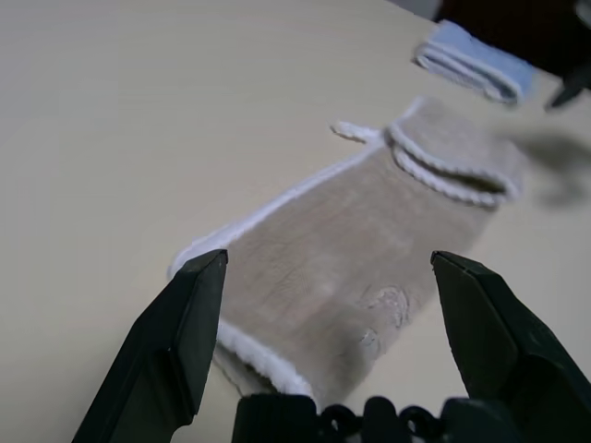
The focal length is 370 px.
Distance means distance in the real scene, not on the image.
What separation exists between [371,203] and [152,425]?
0.186 metres

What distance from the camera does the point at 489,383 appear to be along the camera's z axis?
0.081 m

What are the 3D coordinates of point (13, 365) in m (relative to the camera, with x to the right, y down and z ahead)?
(-0.118, 0.058, 0.146)

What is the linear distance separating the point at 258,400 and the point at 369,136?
0.254 meters

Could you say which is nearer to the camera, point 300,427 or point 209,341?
point 300,427

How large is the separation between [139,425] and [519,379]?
0.075 meters

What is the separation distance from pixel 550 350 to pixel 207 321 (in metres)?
0.078

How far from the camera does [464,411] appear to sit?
0.197 feet

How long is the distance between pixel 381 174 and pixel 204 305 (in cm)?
18.5

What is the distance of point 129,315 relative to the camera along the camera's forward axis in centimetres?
16.8

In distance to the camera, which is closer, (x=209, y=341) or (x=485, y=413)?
(x=485, y=413)

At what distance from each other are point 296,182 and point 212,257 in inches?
5.47

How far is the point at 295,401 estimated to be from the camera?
6.2 cm

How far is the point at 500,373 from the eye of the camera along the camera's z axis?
0.252 feet

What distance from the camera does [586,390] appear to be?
0.207 ft

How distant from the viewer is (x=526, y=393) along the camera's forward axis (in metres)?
0.072

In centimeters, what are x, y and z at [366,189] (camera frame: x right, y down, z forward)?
(4.5, -2.3, 23.8)

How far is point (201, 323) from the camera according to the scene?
91mm

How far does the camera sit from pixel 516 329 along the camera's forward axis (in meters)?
0.076

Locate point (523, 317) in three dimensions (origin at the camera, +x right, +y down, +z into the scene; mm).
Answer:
(51, 21, 80)
